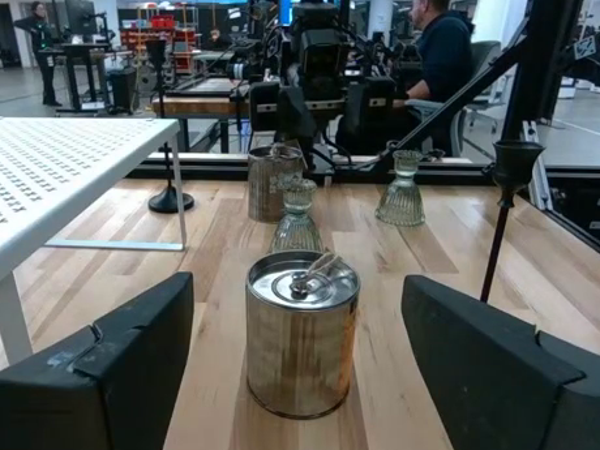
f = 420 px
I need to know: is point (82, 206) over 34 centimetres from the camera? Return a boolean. False
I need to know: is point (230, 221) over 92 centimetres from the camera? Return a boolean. False
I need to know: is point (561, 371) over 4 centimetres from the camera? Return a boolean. True
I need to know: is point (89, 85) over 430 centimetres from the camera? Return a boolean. False
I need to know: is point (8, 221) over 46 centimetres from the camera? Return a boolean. False
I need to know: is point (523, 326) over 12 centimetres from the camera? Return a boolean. False
